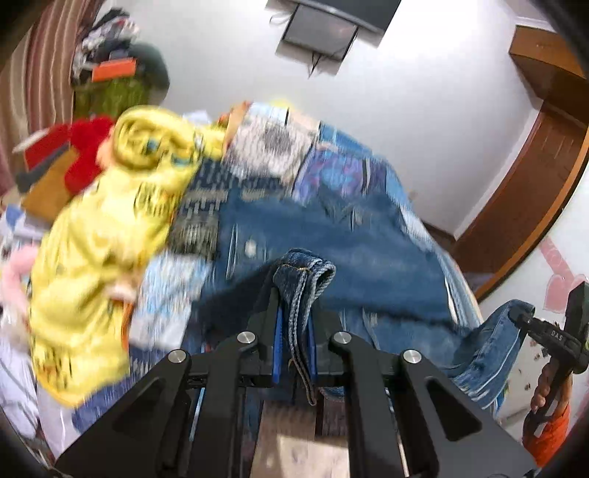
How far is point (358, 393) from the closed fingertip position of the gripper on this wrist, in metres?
0.08

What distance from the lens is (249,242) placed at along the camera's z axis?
319mm

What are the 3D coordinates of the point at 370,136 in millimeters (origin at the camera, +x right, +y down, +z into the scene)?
(530, -715, 1440)

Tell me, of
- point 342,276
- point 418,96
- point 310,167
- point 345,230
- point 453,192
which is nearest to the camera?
point 342,276

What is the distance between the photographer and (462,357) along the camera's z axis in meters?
0.26

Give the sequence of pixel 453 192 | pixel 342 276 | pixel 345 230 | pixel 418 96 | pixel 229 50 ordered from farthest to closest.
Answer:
pixel 453 192 → pixel 418 96 → pixel 229 50 → pixel 345 230 → pixel 342 276

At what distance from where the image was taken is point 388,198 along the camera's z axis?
1.598ft

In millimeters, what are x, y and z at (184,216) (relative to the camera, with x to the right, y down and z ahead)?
(-171, -31, 320)

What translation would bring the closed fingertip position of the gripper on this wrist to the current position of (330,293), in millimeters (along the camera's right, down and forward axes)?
(48, 44, 174)

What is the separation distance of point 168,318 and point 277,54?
1.48 metres

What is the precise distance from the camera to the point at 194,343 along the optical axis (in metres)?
0.23

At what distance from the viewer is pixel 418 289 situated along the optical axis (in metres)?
0.35

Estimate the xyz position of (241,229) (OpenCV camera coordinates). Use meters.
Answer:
(-0.081, -0.012, 0.331)

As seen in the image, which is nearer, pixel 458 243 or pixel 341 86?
pixel 341 86

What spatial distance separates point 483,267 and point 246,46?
252.8 centimetres

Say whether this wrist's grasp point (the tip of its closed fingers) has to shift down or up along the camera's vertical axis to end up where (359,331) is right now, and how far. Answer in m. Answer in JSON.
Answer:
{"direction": "down", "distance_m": 0.088}

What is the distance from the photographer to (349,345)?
0.07m

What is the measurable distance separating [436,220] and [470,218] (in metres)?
0.43

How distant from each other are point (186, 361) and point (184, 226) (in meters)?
0.29

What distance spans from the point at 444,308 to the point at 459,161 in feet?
5.86

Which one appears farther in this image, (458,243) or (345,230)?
(458,243)

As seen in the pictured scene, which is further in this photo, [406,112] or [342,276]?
[406,112]

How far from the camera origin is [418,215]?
190.9cm

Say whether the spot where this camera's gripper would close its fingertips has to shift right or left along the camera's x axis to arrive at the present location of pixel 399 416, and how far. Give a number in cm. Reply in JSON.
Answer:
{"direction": "right", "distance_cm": 3.4}

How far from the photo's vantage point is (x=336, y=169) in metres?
0.64

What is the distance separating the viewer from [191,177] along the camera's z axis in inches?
15.22

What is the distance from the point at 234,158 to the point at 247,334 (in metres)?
0.53
